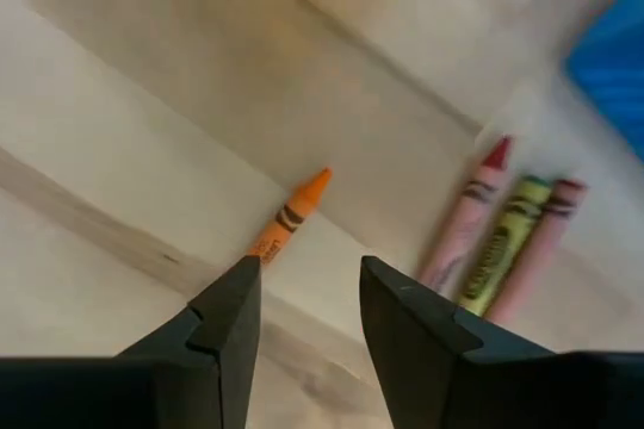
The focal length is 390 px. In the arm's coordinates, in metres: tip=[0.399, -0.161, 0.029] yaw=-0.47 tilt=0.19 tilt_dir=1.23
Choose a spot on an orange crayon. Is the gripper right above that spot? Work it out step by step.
Orange crayon: pixel (301, 204)
Spot straight below the gripper: (312, 248)
Offset right in the picture ≈ -0.005 m
Offset up in the picture ≈ 0.017 m
Picture right, in the arm's axes = (cos(yaw), sin(yaw)) = (cos(-0.47), sin(-0.47)) = (0.892, -0.453)
Picture up, in the arm's axes = (-sin(yaw), cos(yaw)) = (0.453, 0.892)
Move = offset right × picture right + offset up × picture up = -0.005 × (0.892, -0.453) + 0.017 × (0.453, 0.892) = (0.003, 0.017) m
Target = tip + move = (0.399, -0.161) + (0.003, 0.017) = (0.402, -0.144) m
Distance to move = √(0.003² + 0.017²) = 0.017 m
Lined up (within 0.02 m)? 0.017 < 0.02, so yes
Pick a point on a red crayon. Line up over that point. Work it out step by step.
Red crayon: pixel (454, 246)
Spot straight below the gripper: (312, 248)
Offset right in the picture ≈ 0.051 m
Offset up in the picture ≈ 0.001 m
Picture right, in the arm's axes = (cos(yaw), sin(yaw)) = (cos(-0.47), sin(-0.47)) = (0.892, -0.453)
Picture up, in the arm's axes = (-sin(yaw), cos(yaw)) = (0.453, 0.892)
Move = offset right × picture right + offset up × picture up = 0.051 × (0.892, -0.453) + 0.001 × (0.453, 0.892) = (0.046, -0.022) m
Target = tip + move = (0.399, -0.161) + (0.046, -0.022) = (0.445, -0.183) m
Distance to move = √(0.046² + (-0.022)²) = 0.051 m
Already lined up (within 0.02 m)? 0.051 ≥ 0.02, so no
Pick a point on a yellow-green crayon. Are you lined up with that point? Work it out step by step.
Yellow-green crayon: pixel (531, 194)
Spot straight below the gripper: (312, 248)
Offset right in the picture ≈ 0.076 m
Offset up in the picture ≈ 0.021 m
Picture right, in the arm's axes = (cos(yaw), sin(yaw)) = (cos(-0.47), sin(-0.47)) = (0.892, -0.453)
Picture up, in the arm's axes = (-sin(yaw), cos(yaw)) = (0.453, 0.892)
Move = offset right × picture right + offset up × picture up = 0.076 × (0.892, -0.453) + 0.021 × (0.453, 0.892) = (0.077, -0.016) m
Target = tip + move = (0.399, -0.161) + (0.077, -0.016) = (0.476, -0.177) m
Distance to move = √(0.077² + (-0.016)²) = 0.079 m
Lined up (within 0.02 m)? 0.079 ≥ 0.02, so no
